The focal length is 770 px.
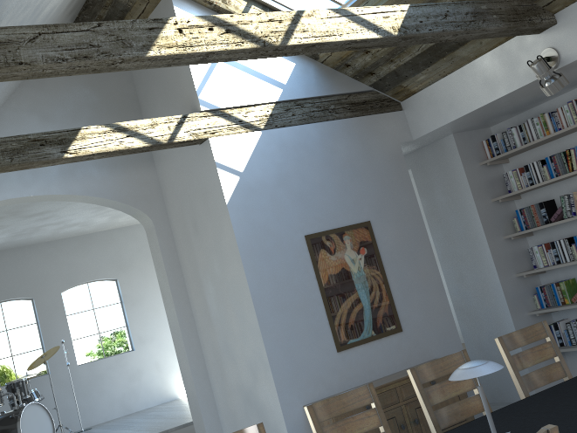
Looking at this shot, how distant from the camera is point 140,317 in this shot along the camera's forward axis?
12.6 metres

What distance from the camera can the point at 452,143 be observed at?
807 cm

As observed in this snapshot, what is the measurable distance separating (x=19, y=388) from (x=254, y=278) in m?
4.63

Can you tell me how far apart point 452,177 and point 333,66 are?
1791 mm

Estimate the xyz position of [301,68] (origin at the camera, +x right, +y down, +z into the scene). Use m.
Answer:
(0.12, -1.40, 7.28)

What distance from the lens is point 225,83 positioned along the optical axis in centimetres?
683

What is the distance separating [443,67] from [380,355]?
267 cm

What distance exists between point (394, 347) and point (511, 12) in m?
3.05

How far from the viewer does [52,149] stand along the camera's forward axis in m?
5.93

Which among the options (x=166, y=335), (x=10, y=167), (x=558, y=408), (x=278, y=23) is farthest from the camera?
(x=166, y=335)

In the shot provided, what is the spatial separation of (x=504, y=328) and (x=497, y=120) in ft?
6.90

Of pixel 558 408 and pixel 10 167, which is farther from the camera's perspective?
pixel 10 167

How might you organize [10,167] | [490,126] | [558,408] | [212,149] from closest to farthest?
1. [558,408]
2. [10,167]
3. [212,149]
4. [490,126]

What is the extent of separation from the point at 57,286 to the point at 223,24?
27.7ft

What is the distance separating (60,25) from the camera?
4.08 m

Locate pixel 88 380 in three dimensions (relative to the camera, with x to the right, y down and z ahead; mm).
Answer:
(-3105, 2540, 11995)

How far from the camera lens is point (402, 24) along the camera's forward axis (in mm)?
5318

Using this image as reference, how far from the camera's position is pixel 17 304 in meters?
11.8

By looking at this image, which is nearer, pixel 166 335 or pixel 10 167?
pixel 10 167

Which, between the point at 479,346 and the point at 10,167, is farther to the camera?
the point at 479,346

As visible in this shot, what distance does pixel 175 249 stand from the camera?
7.62m

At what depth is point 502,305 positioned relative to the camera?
7.92 meters

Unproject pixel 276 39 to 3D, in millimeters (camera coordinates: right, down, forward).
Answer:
(-76, -1098, 4766)
